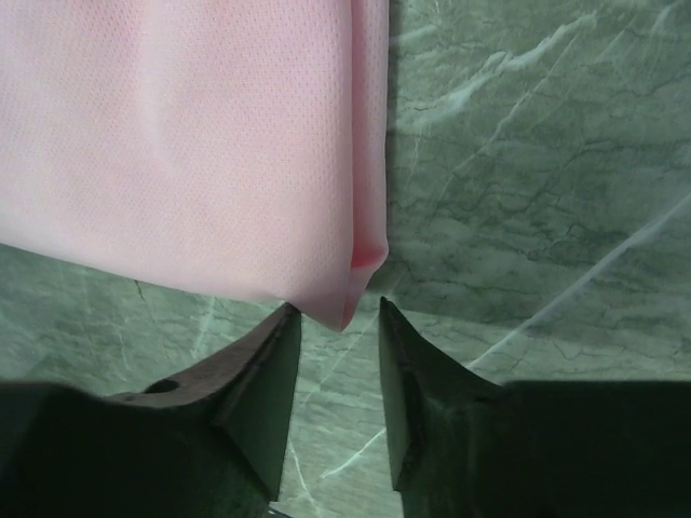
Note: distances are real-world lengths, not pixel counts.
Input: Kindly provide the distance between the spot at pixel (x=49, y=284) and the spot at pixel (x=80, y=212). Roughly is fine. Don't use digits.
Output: one hundred twenty-eight millimetres
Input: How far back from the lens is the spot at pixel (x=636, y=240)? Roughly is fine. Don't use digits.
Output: one hundred ten millimetres
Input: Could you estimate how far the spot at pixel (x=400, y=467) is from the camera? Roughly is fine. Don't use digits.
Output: eighty-one millimetres
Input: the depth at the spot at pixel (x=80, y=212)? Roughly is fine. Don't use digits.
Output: one hundred fifty-two millimetres
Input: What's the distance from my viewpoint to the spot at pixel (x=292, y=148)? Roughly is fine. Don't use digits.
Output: one hundred fourteen millimetres
